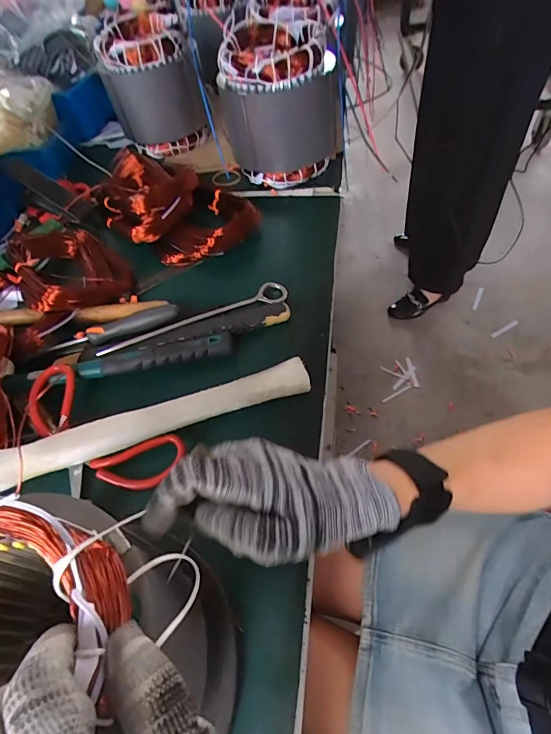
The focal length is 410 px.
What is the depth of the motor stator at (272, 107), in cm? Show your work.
Opposite edges: (273, 16), (286, 188)
Physical span ≈ 24.7 cm
Apparent span = √((286 − 273)² + (188 − 16)²) = 172 px
Distance = focal length × physical span ÷ apparent span = 410 × 24.7 ÷ 172 = 58.9 cm
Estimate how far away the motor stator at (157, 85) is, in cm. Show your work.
Opposite edges: (114, 14), (160, 151)
Physical span ≈ 23.5 cm
Apparent span = √((160 − 114)² + (151 − 14)²) = 145 px
Distance = focal length × physical span ÷ apparent span = 410 × 23.5 ÷ 145 = 66.4 cm
